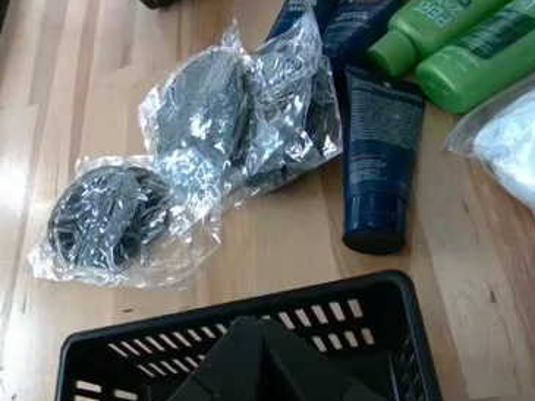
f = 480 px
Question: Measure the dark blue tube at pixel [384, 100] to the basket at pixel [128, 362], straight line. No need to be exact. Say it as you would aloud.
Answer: seven inches

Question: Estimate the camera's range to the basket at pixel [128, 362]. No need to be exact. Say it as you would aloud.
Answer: nine inches

